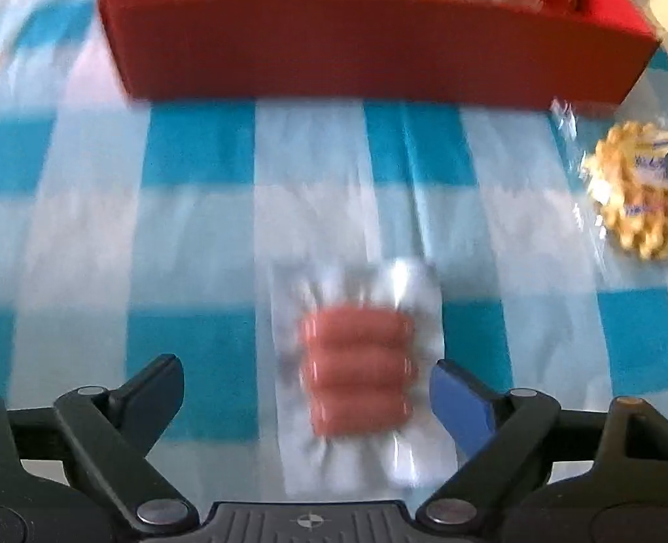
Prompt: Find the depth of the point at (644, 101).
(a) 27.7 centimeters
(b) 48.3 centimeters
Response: (a) 27.7 centimeters

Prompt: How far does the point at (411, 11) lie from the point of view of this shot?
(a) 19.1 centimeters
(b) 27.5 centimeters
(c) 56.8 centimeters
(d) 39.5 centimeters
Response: (a) 19.1 centimeters

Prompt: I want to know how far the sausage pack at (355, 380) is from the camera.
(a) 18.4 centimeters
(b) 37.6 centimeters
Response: (a) 18.4 centimeters

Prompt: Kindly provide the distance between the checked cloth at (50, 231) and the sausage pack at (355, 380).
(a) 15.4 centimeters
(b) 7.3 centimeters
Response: (a) 15.4 centimeters

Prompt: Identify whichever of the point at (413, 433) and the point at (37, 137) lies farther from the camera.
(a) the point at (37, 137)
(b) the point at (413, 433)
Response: (a) the point at (37, 137)

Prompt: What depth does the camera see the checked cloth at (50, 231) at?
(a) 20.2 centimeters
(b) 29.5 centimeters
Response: (a) 20.2 centimeters

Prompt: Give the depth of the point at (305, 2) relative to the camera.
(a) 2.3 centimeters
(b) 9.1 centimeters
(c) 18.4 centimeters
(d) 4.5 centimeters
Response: (c) 18.4 centimeters

